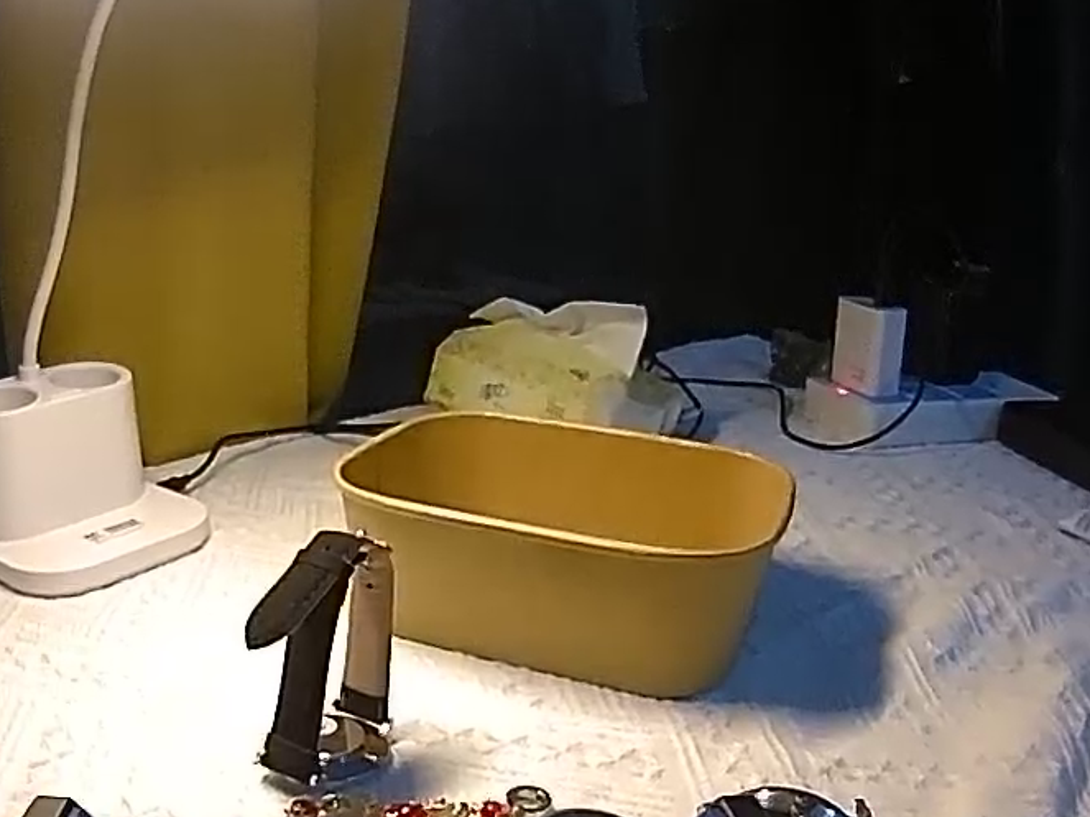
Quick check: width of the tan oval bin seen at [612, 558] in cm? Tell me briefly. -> Close to 14.5 cm.
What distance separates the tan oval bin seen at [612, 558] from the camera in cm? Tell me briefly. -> Estimated at 31.5 cm.
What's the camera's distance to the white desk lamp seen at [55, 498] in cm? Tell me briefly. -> The depth is 43.4 cm.
